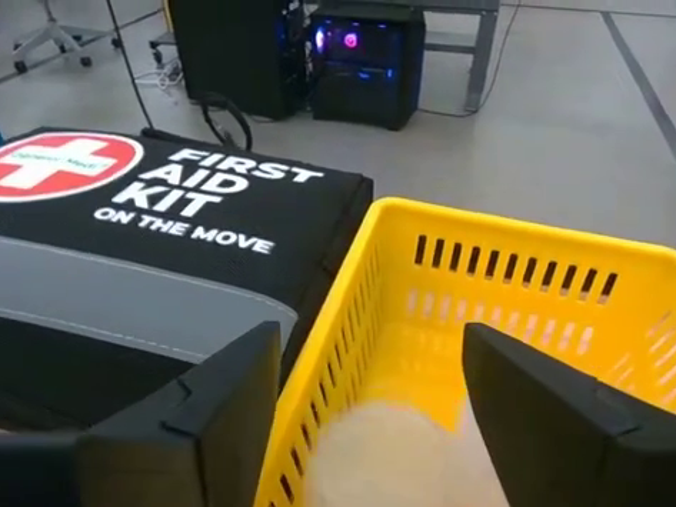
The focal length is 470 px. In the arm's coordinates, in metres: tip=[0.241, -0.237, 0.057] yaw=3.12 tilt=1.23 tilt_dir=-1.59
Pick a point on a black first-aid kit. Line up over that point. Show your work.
Black first-aid kit: at (99, 244)
Going straight down, the gripper lands at: (376, 407)
Gap right in the picture ≈ -0.086 m
Gap up in the picture ≈ 0.044 m
Picture right, in the arm's axes = (cos(yaw), sin(yaw)) = (cos(3.12), sin(3.12)) = (-1.000, 0.022)
Picture up, in the arm's axes = (-sin(yaw), cos(yaw)) = (-0.022, -1.000)
Move = gap right × picture right + gap up × picture up = -0.086 × (-1.000, 0.022) + 0.044 × (-0.022, -1.000) = (0.085, -0.046) m
Goal = tip + move = (0.241, -0.237) + (0.085, -0.046) = (0.326, -0.283) m
Distance to move = √(0.085² + (-0.046)²) = 0.097 m
Lined up before the move (within 0.02 m)? 0.097 ≥ 0.02, so no
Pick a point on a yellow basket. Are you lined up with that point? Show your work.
Yellow basket: at (526, 329)
Going straight down, the gripper lands at: (376, 407)
Gap right in the picture ≈ 0.066 m
Gap up in the picture ≈ 0.056 m
Picture right, in the arm's axes = (cos(yaw), sin(yaw)) = (cos(3.12), sin(3.12)) = (-1.000, 0.022)
Picture up, in the arm's axes = (-sin(yaw), cos(yaw)) = (-0.022, -1.000)
Move = gap right × picture right + gap up × picture up = 0.066 × (-1.000, 0.022) + 0.056 × (-0.022, -1.000) = (-0.067, -0.055) m
Goal = tip + move = (0.241, -0.237) + (-0.067, -0.055) = (0.174, -0.292) m
Distance to move = √((-0.067)² + (-0.055)²) = 0.087 m
Lined up (within 0.02 m)? 0.087 ≥ 0.02, so no
